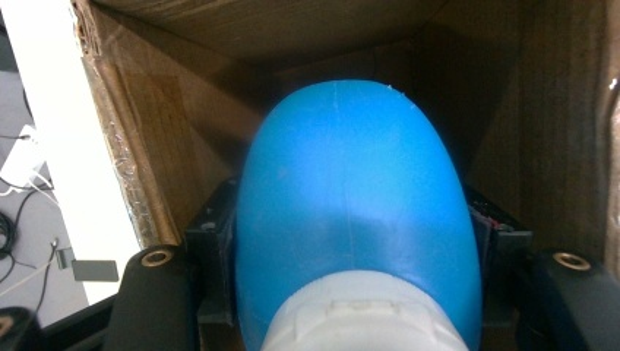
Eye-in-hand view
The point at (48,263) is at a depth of 106.1 centimetres.
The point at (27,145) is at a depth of 97.4 centimetres.
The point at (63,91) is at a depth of 25.4 centimetres.
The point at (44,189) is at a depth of 100.2 centimetres.
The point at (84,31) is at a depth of 6.3 centimetres.
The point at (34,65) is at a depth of 25.2 centimetres.
